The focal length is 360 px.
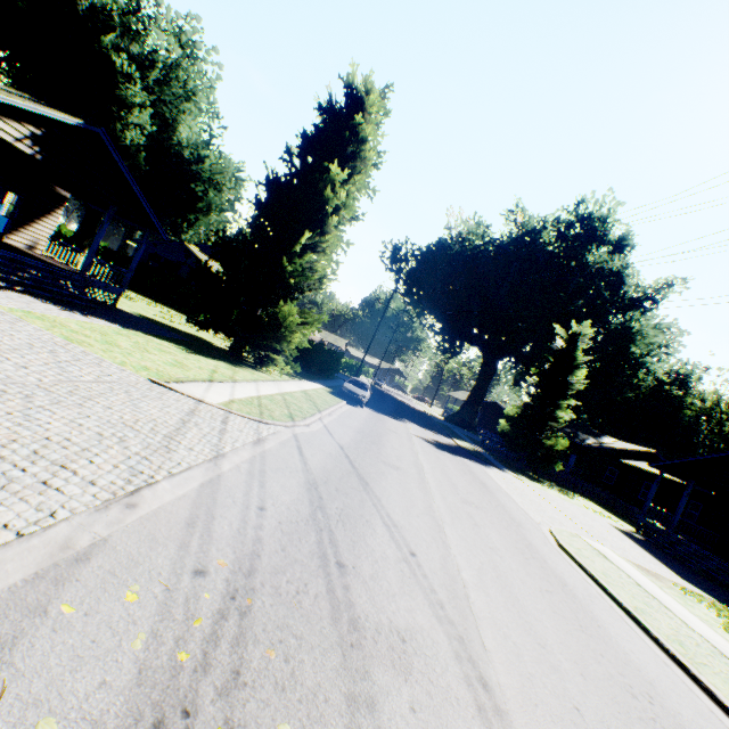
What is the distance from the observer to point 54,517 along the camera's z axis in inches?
137

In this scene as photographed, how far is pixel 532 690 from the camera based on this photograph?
414 centimetres

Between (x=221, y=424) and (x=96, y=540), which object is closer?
(x=96, y=540)

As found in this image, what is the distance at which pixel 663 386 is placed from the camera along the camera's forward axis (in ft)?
181

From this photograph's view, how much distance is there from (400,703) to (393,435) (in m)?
15.2

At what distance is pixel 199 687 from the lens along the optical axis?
8.50 ft

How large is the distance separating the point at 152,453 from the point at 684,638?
1119 centimetres

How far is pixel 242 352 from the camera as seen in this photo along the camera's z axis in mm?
20953

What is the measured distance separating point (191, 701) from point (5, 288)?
15.4 m

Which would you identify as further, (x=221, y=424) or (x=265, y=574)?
(x=221, y=424)

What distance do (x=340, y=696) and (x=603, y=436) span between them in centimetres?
4604

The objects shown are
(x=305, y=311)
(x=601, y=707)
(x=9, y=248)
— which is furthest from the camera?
(x=305, y=311)

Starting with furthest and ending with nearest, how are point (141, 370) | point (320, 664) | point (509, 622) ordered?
point (141, 370), point (509, 622), point (320, 664)

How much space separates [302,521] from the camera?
560 centimetres

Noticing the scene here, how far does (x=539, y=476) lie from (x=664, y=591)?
74.8ft

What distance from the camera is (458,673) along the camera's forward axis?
3.88 metres

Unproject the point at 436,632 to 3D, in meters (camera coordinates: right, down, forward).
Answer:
(0.87, 3.24, 4.40)

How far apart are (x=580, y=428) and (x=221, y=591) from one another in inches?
1744

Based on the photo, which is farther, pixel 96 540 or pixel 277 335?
pixel 277 335

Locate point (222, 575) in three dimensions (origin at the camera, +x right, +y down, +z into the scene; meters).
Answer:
(-1.46, 2.17, 3.75)

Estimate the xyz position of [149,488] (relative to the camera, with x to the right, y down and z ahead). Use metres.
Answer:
(-2.74, 1.58, 4.66)

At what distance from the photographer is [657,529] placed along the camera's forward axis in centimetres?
2306

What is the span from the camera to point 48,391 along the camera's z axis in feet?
20.1
